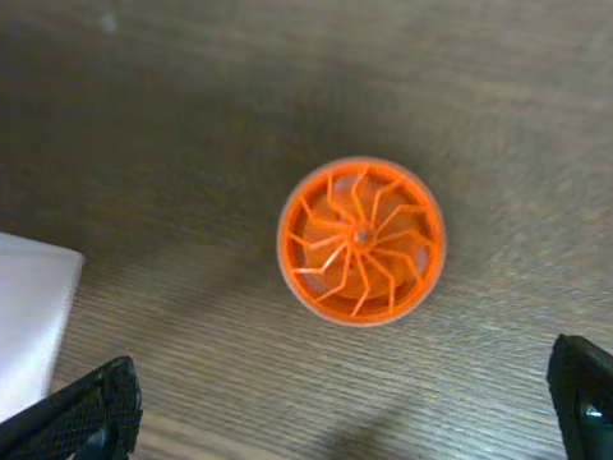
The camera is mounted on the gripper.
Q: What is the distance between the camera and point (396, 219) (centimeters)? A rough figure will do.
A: 13 centimetres
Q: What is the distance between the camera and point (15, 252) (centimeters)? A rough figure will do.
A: 13 centimetres
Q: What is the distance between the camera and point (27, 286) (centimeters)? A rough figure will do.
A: 14 centimetres
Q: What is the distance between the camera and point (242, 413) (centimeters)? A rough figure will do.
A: 15 centimetres
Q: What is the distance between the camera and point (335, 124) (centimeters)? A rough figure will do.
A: 15 centimetres
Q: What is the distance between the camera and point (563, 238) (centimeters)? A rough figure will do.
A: 14 centimetres
